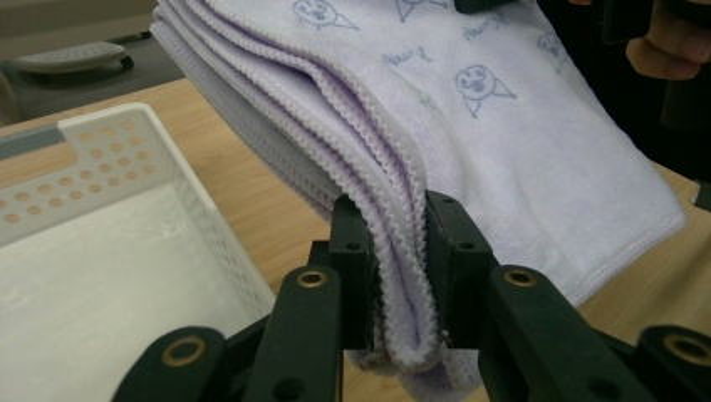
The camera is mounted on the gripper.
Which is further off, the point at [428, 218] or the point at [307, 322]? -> The point at [428, 218]
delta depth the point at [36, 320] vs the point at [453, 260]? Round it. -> 7 inches
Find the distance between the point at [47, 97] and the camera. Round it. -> 58 inches
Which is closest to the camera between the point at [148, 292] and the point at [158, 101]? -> The point at [148, 292]
